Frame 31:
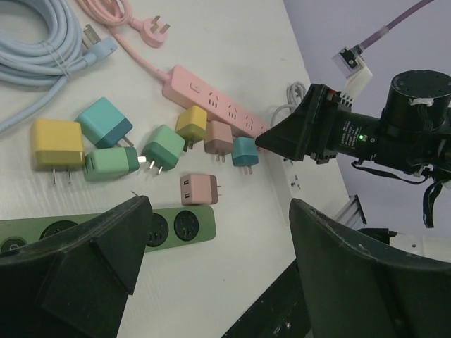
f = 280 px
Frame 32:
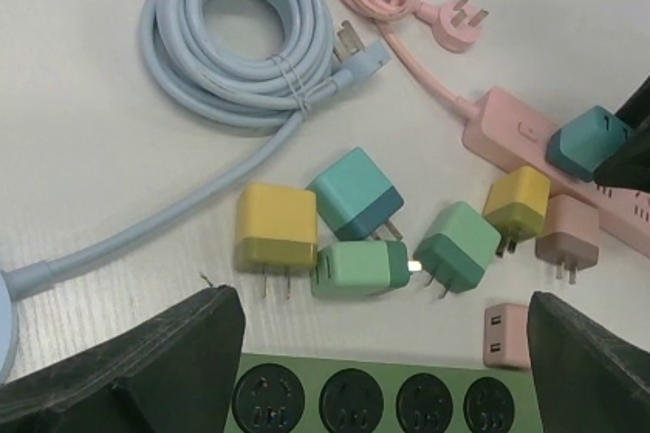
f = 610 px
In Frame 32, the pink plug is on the right.
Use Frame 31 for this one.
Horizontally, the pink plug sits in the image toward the left.
